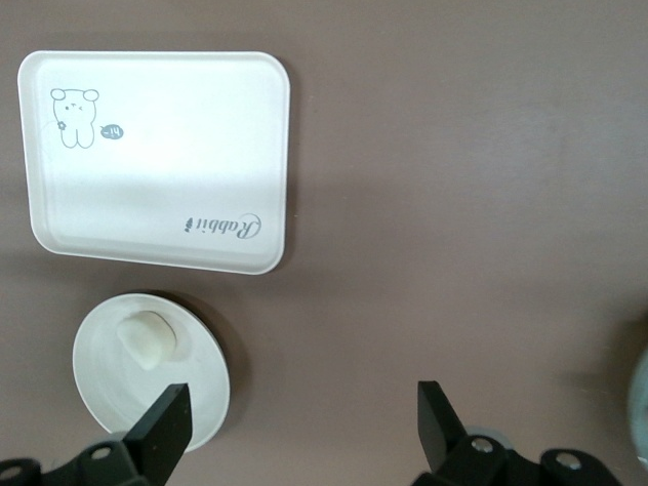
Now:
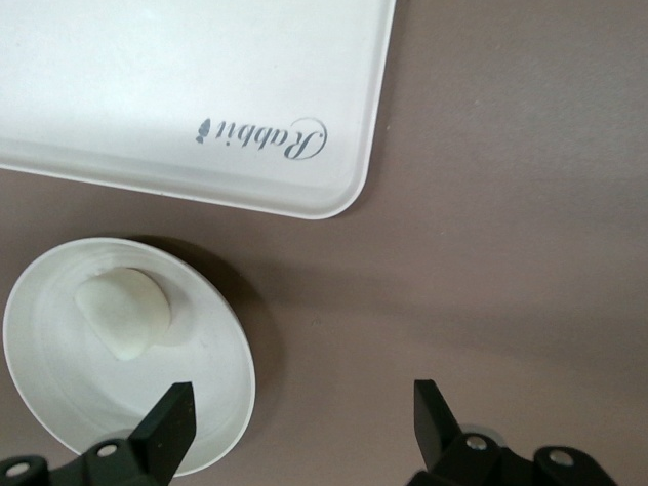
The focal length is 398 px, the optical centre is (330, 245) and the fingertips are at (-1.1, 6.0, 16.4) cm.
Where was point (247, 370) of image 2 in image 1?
[224, 376]
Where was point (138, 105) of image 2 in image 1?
[150, 212]
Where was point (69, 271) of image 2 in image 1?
[112, 315]
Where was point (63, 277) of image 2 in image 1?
[109, 319]
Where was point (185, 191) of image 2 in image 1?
[179, 262]
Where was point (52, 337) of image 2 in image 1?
[102, 359]
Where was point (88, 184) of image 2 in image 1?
[122, 261]
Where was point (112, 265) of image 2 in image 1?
[138, 310]
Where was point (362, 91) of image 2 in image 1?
[277, 196]
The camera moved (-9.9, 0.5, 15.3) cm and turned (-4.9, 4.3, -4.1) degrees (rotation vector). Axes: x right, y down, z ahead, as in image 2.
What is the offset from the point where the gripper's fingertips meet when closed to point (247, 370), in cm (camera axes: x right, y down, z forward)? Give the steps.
Match in image 1: (224, 376)
Lens distortion: small
With the camera's turn undone = (224, 376) rotated by (4.9, -4.3, 4.1) degrees = (186, 333)
Shift in x = 186 - 247 = -61 px
Pixels from centre = 186 - 330 = -144 px
Depth = (focal length × move right - pixels from centre × move ahead) / shift = (398 × (-9.9) - (-144) × 15.3) / (-61) = (-3940.2 - (-2203.2)) / (-61) = -1737 / (-61) = 28.5 cm
Right of the camera = (x - centre x) × depth / focal length = (247 - 330) × 28.5 / 398 = -5.9 cm
Down from the camera = (y - centre y) × depth / focal length = (370 - 245) × 28.5 / 398 = 9.0 cm
Offset = (right, down, depth) - fingertips = (-5.9, 9.0, 28.5) - (-1.1, 6.0, 16.4) = (-4.8, 3.0, 12.1) cm
Between the fingers? no
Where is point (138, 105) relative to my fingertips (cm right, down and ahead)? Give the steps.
Match in image 1: (150, 212)
Lens distortion: small
With the camera's turn undone = (150, 212) rotated by (4.9, -4.3, 4.1) degrees = (114, 161)
Shift in y = 161 - 105 = 56 px
Pixels from centre = 161 - 245 = -84 px
Depth = (focal length × move down - pixels from centre × move ahead) / shift = (398 × 0.5 - (-84) × 15.3) / 56 = (199 - (-1285.2)) / 56 = 1484.2 / 56 = 26.5 cm
Right of the camera ≈ -12.9 cm
Down from the camera ≈ -9.5 cm
Offset = (right, down, depth) - fingertips = (-12.9, -9.5, 26.5) - (-1.1, 6.0, 16.4) = (-11.8, -15.5, 10.1) cm
Between the fingers? no
